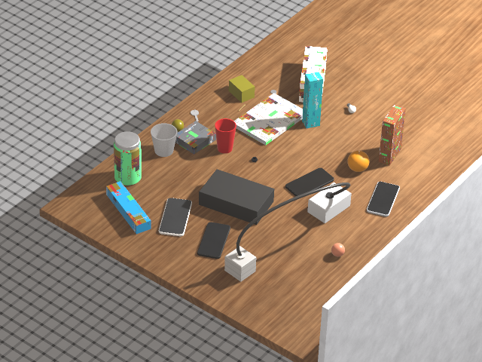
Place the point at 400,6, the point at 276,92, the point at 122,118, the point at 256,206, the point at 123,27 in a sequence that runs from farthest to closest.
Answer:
the point at 123,27
the point at 122,118
the point at 400,6
the point at 276,92
the point at 256,206

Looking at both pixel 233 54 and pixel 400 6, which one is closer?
pixel 400 6

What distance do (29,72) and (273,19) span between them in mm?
1090

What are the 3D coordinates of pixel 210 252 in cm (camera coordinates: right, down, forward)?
(-8.9, 20.8, 519.0)

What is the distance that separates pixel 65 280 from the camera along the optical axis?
6434 mm

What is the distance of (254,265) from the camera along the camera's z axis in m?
5.123

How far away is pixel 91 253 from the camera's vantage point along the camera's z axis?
21.473ft

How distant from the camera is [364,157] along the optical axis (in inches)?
214.82

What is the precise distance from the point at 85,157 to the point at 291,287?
2.039m

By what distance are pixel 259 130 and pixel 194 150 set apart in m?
0.226

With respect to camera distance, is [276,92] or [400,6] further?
[400,6]

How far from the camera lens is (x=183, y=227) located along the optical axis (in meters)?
5.268

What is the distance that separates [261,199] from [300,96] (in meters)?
0.553

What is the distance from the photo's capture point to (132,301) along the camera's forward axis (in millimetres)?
6362

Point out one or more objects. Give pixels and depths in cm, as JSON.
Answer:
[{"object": "book", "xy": [269, 118], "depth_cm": 565.2}, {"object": "jar", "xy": [127, 158], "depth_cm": 533.8}]

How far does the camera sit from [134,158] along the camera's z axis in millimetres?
5347

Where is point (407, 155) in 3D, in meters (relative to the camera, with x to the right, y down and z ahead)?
(0.521, -0.079, 5.557)

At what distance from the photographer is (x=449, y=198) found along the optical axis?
5.061m
